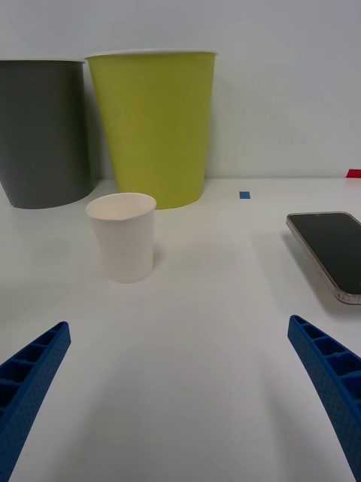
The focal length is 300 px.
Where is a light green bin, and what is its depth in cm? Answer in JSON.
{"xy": [158, 129], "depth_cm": 43.4}
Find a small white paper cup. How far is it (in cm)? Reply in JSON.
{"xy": [124, 237], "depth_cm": 28.8}
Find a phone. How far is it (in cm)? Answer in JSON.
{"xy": [330, 248], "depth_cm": 30.1}
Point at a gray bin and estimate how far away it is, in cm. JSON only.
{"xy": [41, 135], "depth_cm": 46.4}
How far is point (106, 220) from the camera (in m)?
0.275
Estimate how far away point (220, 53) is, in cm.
52.0
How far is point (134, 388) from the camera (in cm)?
21.3
